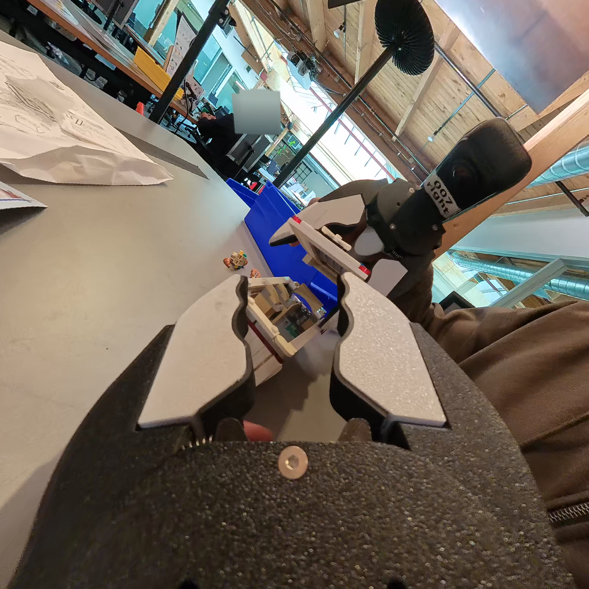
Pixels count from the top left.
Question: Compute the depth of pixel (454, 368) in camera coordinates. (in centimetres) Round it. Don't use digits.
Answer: Seven centimetres.

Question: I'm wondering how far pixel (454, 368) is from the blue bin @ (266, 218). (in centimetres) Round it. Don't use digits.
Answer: Forty-eight centimetres.

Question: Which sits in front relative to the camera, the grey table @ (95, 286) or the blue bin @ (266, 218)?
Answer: The grey table.

